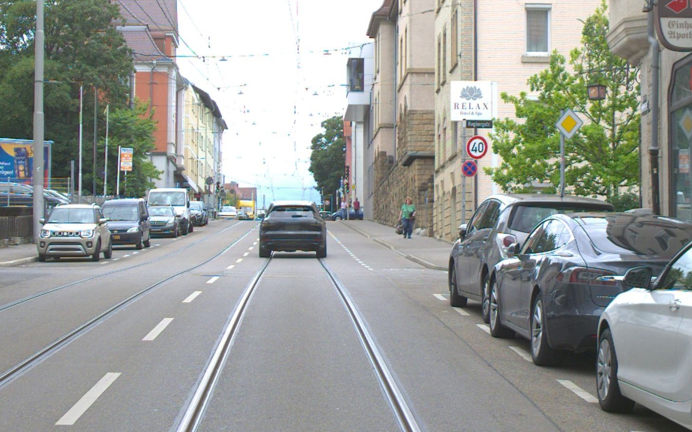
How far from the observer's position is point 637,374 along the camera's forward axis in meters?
11.4

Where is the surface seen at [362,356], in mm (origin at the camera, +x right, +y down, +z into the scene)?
(154, 1312, 15382)

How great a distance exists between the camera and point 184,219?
7294 centimetres

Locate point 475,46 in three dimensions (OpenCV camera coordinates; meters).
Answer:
(4.52, -5.88, 57.29)

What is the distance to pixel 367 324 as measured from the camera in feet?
62.6

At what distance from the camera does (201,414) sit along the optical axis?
11.1 m

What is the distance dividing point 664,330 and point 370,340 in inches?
263

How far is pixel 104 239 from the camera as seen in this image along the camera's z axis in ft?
145

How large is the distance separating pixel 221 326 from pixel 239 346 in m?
2.24

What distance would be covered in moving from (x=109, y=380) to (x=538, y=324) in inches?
187

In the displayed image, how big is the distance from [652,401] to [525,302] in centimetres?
614

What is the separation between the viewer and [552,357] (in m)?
15.0

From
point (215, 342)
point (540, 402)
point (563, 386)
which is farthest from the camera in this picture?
point (215, 342)

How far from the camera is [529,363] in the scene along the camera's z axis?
1539 cm

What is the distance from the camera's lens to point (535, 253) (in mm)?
17217

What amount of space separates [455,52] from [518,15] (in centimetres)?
968

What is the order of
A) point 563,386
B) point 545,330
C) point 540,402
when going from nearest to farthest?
point 540,402 → point 563,386 → point 545,330

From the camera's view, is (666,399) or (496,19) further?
(496,19)

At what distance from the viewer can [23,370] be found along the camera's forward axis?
547 inches

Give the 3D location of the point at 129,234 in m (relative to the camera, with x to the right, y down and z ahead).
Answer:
(-7.20, 0.63, 54.41)

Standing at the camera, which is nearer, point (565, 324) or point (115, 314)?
point (565, 324)

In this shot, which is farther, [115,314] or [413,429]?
[115,314]

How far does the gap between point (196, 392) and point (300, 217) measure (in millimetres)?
34908
